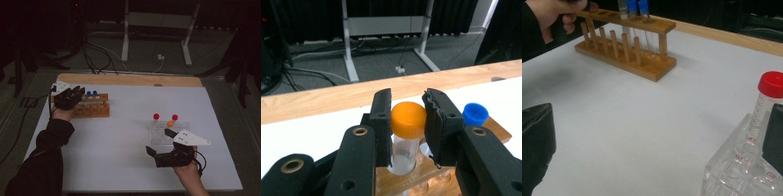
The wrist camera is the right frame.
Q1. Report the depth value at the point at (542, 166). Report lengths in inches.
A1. I'd say 2.9 in.

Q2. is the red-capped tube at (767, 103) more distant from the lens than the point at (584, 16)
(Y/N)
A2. N.

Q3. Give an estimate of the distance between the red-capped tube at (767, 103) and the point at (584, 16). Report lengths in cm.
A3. Just about 41.0 cm.

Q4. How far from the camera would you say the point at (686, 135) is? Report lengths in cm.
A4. Its depth is about 28.9 cm.

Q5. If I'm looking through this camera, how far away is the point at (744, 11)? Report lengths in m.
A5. The depth is 1.627 m.

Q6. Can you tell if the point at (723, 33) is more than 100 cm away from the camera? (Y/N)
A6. N.

